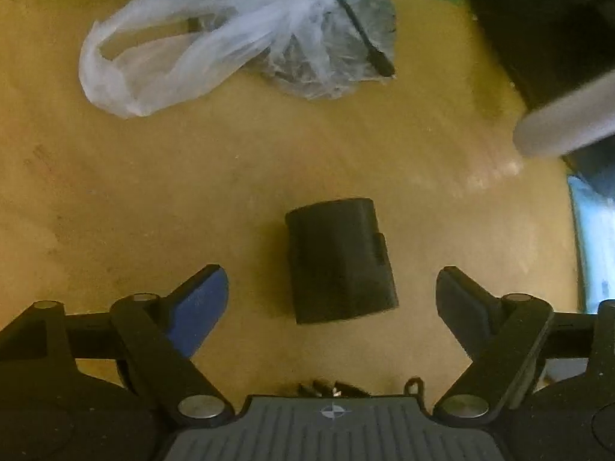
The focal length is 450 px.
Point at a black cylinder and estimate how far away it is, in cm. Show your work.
Position in the image: (341, 261)
Edges: (326, 201), (348, 319)
Size in the image = √((348 − 326)² + (319 − 201)²) = 120 px
Real size ≈ 4.6 cm
Distance from the camera = focal length × real size ÷ size in the image = 450 × 4.6 ÷ 120 = 17.2 cm
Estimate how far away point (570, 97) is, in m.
0.226
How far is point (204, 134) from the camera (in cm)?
18.7
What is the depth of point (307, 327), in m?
0.189
